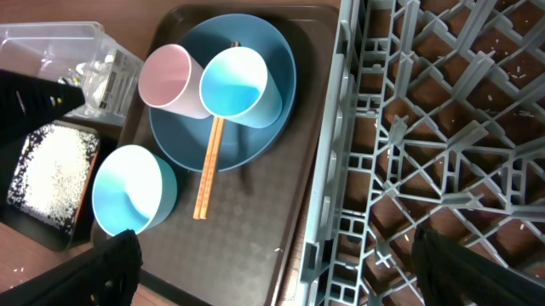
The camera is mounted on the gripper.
The Euclidean distance from the gripper fingertips to the grey rack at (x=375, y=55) is 28.3 cm.
The remaining forward travel before the fingers are even with the light blue cup at (x=134, y=186) is 27.7 cm.
In the gripper's forward direction, the gap from the tips to the brown serving tray at (x=216, y=256) measures 18.8 cm.
To face the brown serving tray at (x=216, y=256) head-on, the arm should shift in its camera frame down.
